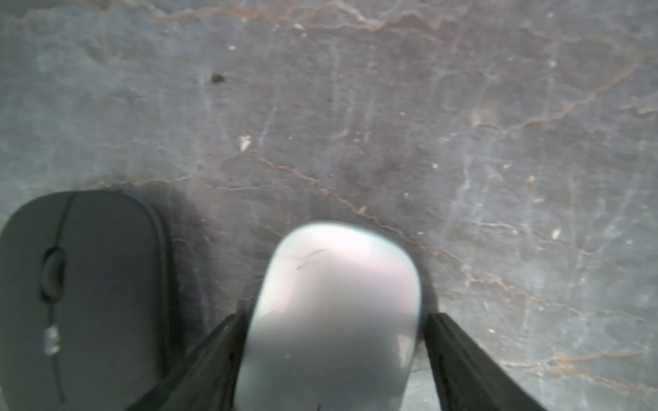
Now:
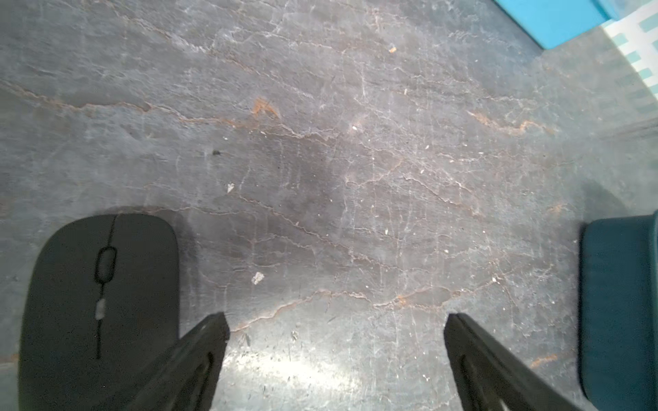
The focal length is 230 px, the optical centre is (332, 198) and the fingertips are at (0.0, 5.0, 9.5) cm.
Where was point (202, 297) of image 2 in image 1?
[218, 310]
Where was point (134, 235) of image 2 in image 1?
[92, 228]
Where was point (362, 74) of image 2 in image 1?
out of view
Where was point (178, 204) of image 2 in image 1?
[171, 173]
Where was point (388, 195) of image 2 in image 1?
[576, 154]
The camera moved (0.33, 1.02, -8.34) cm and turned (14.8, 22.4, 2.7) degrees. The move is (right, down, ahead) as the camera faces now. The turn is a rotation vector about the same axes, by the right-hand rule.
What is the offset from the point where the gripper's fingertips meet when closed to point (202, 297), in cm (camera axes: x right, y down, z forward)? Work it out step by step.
Match in image 1: (218, 310)
Lens distortion: small
With the camera's turn undone = (218, 310) rotated by (-14.8, -22.4, -2.7) degrees = (25, 483)
Shift in y = 483 - 297 = 186 px
Pixels from centre = 483 - 198 = 285 px
Depth = (focal length * move down - pixels from centre * move ahead) / shift = (230 * 1.02 - 285 * (-8.34)) / 186 = (234.6 - (-2376.9)) / 186 = 2611.5 / 186 = 14.0 cm
Right of the camera ~ -7.8 cm
Down from the camera ~ 5.7 cm
Offset = (right, down, depth) - fingertips = (-7.8, 5.7, 14.0) - (0.0, 5.0, 9.5) = (-7.8, 0.7, 4.5) cm
If I closed now, would that point be between the fingertips? no
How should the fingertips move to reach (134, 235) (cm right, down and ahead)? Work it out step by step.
Match in image 1: (92, 228)
Lens distortion: small
With the camera's turn undone = (92, 228) rotated by (-14.8, -22.4, -2.7) degrees = (-327, 387)
Shift in x = -327 - 134 = -461 px
Pixels from centre = -327 - 332 = -659 px
Depth = (focal length * move right - pixels from centre * move ahead) / shift = (230 * 0.33 - (-659) * (-8.34)) / (-461) = (75.9 - 5496.06) / (-461) = -5420.16 / (-461) = 11.8 cm
Right of the camera = (x - centre x) * depth / focal length = (134 - 332) * 11.8 / 230 = -10.2 cm
Down from the camera = (y - centre y) * depth / focal length = (235 - 198) * 11.8 / 230 = 1.9 cm
Offset = (right, down, depth) - fingertips = (-10.2, 1.9, 11.8) - (0.0, 5.0, 9.5) = (-10.2, -3.1, 2.3) cm
If I closed now, would that point be between the fingertips? no
